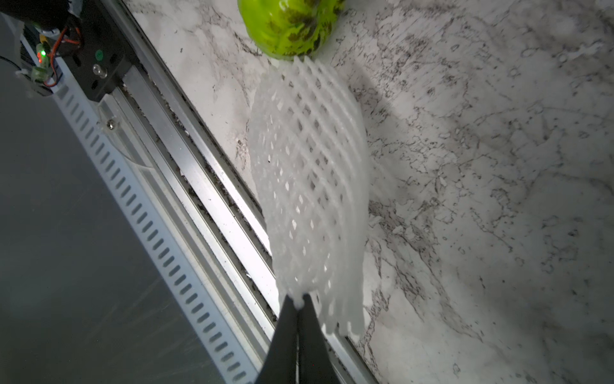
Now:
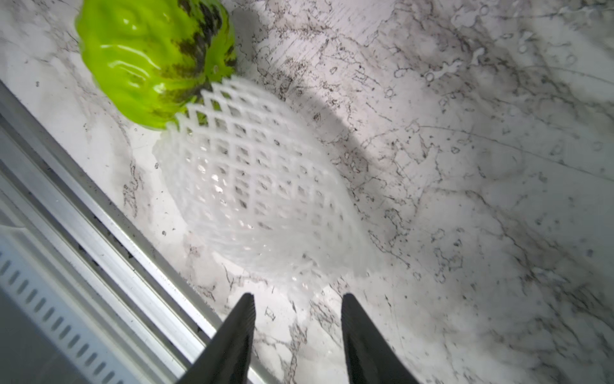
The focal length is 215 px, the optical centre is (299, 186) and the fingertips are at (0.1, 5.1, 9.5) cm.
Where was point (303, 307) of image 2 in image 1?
[389, 275]
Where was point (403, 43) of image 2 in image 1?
[536, 22]
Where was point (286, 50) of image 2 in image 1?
[408, 27]
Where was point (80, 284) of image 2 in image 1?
[188, 222]
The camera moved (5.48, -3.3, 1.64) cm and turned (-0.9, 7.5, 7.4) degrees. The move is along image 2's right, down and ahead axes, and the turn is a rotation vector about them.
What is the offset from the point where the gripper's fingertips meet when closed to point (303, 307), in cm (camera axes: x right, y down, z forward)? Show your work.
Same point in image 1: (389, 275)
Lens distortion: small
With the camera's turn undone = (389, 275) rotated by (0.9, -7.5, -7.4) degrees = (367, 257)
Disparity in x = 367 - 303 = 64 px
Pixels from centre = 367 - 299 = 68 px
Depth = (focal length × move right - pixels from centre × move ahead) / disparity = (215 × 5.48 - 68 × 1.64) / 64 = (1178.2 - 111.52) / 64 = 1066.68 / 64 = 16.7 cm
Right of the camera ≈ 0.3 cm
Down from the camera ≈ 8.7 cm
Offset = (right, down, depth) - fingertips = (0.3, 8.7, 16.7) - (0.1, 5.1, 9.5) = (0.2, 3.6, 7.2) cm
If I closed now, would that point be between the fingertips? no
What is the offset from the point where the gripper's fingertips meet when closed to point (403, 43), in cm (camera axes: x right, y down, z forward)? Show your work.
Same point in image 1: (536, 22)
Lens distortion: small
With the camera's turn undone = (536, 22) rotated by (0.9, -7.5, -7.4) degrees = (464, 11)
Disparity in x = 464 - 403 = 61 px
Pixels from centre = 464 - 299 = 165 px
Depth = (focal length × move right - pixels from centre × move ahead) / disparity = (215 × 5.48 - 165 × 1.64) / 61 = (1178.2 - 270.6) / 61 = 907.6 / 61 = 14.9 cm
Right of the camera ≈ 7.2 cm
Down from the camera ≈ -9.3 cm
Offset = (right, down, depth) - fingertips = (7.2, -9.3, 14.9) - (0.1, 5.1, 9.5) = (7.1, -14.4, 5.4) cm
If I closed now, would that point be between the fingertips? no
